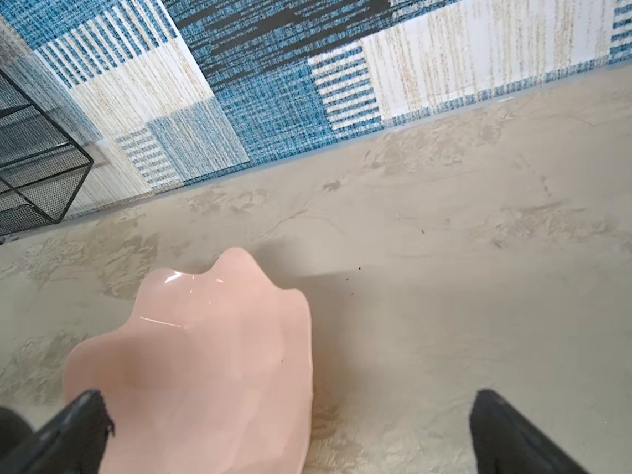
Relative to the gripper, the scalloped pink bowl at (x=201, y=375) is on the left.
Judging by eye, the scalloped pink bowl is 0.36m from the camera.
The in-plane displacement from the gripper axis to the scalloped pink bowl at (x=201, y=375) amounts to 0.09m left and 0.21m down.
